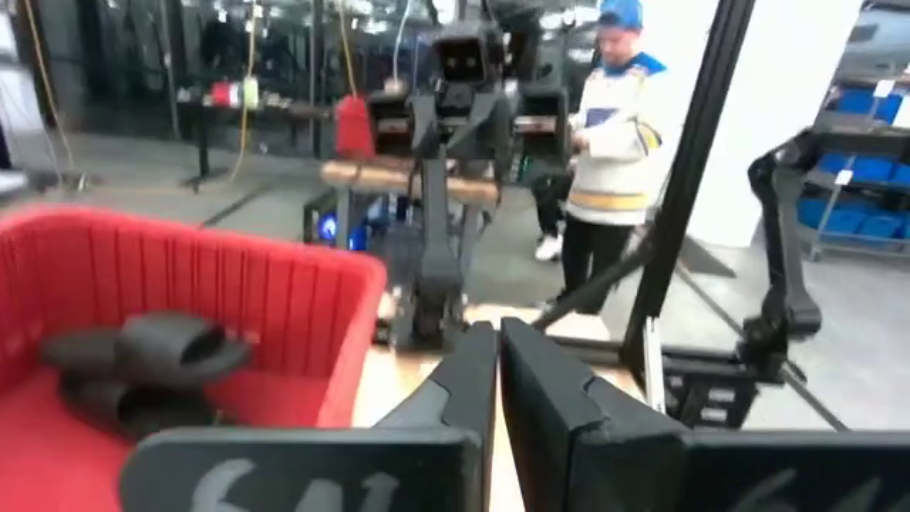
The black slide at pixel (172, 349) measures 7.8 cm across.
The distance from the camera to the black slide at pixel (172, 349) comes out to 49.8 cm.
